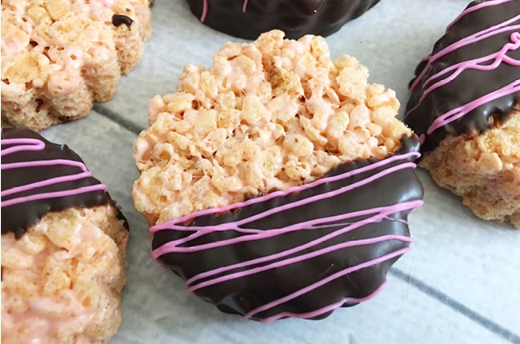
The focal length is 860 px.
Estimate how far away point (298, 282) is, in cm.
20.2
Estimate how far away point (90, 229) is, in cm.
20.8
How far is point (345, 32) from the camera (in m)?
0.27
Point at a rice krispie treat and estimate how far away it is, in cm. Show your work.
Pixel: (277, 179)
Endpoints: (181, 76), (380, 290)
Span in the image = √((380 − 181)² + (290 − 76)²) = 292 px
Actual span ≈ 7.2 cm
Distance from the camera = focal length × actual span ÷ span in the image = 860 × 7.2 ÷ 292 = 21.2 cm
